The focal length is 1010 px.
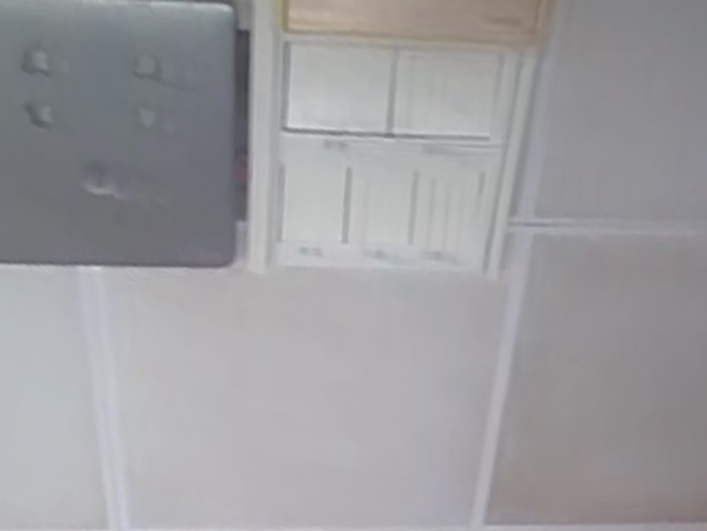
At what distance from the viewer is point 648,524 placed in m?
0.44

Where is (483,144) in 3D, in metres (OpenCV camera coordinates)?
(0.041, -0.038, 0.320)

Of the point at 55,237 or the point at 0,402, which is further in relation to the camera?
the point at 0,402

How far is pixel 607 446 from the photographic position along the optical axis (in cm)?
41.3

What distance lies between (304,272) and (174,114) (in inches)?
2.76

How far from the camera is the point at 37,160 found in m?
0.31

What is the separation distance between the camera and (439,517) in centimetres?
42.7

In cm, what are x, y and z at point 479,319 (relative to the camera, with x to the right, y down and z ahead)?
(4.6, 2.0, 36.5)

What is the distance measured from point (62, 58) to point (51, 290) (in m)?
0.08

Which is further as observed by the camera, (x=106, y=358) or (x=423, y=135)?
(x=106, y=358)

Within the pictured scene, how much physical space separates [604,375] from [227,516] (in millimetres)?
164

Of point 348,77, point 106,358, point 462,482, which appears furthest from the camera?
point 462,482

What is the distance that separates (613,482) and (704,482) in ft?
0.13

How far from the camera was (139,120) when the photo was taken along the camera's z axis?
0.31 meters

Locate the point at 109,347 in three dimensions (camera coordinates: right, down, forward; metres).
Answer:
(-0.087, 0.030, 0.362)

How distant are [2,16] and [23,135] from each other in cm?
3.6

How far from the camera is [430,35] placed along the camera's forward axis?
290 mm

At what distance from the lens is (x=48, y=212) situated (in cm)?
32.3

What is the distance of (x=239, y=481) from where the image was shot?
1.333 ft

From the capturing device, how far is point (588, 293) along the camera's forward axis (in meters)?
0.37

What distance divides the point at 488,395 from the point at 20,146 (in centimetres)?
19.3

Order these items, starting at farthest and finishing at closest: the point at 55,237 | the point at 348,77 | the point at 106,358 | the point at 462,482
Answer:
the point at 462,482
the point at 106,358
the point at 55,237
the point at 348,77

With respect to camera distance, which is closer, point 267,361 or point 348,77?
point 348,77
